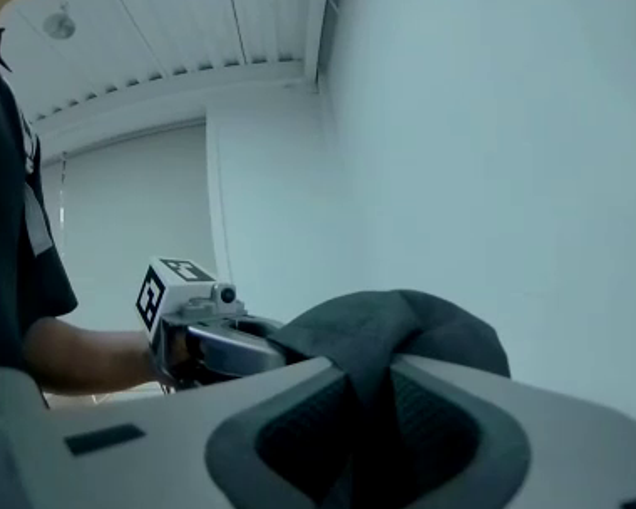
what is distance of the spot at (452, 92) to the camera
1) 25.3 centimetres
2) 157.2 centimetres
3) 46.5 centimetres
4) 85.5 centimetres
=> 3
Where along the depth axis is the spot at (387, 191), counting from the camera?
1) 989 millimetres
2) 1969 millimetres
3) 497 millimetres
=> 1
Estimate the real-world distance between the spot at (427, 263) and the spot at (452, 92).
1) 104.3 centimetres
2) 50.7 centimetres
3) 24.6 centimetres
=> 2
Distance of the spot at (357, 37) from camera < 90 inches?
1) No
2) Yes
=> 2
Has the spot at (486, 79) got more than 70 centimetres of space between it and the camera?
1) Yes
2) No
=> 2
